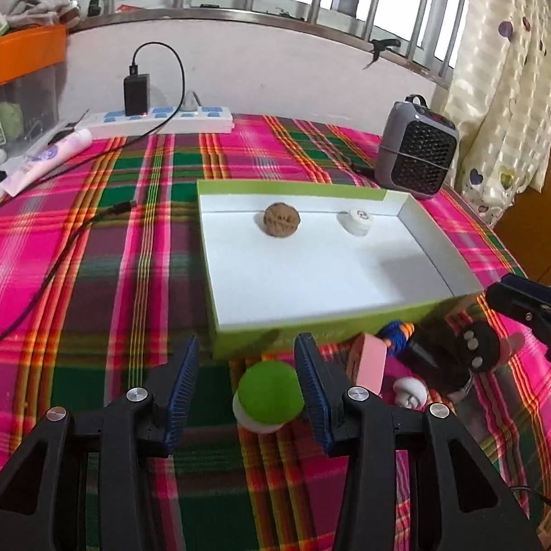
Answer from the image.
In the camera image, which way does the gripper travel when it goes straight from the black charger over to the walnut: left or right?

right

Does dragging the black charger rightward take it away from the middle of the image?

no

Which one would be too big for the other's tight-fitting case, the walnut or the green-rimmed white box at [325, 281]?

the green-rimmed white box

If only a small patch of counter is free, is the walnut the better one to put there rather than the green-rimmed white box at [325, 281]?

yes

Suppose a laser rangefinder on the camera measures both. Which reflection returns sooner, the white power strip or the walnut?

the walnut

